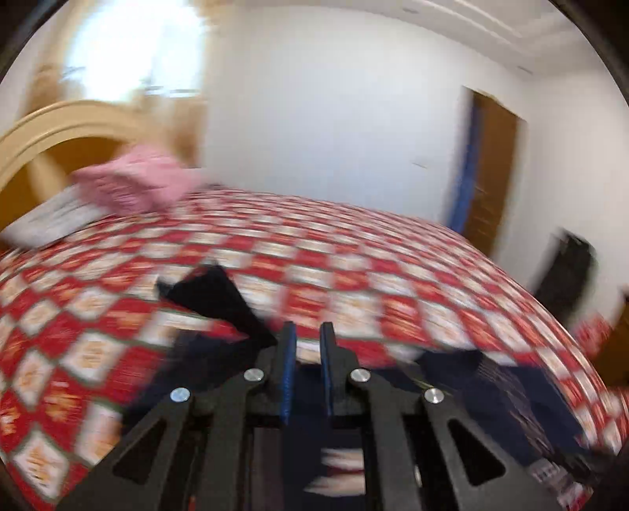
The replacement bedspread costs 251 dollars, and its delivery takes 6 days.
Q1. Depth reading at the point at (370, 168)? I need it in m.
A1. 2.06 metres.

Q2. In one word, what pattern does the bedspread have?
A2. Checkered

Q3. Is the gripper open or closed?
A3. Open

Q4. Work out how far the patchwork quilt @ (354, 283) is from the camera's viewpoint. I need it in m.
A4. 0.53 metres.

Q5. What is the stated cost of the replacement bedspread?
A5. The replacement bedspread costs 251 dollars.

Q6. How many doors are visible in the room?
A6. One door

Q7. Not the pixel distance, the real one: how far is the patchwork quilt @ (354, 283) from the point at (385, 223)? I need it in m.
A7. 0.73 metres.

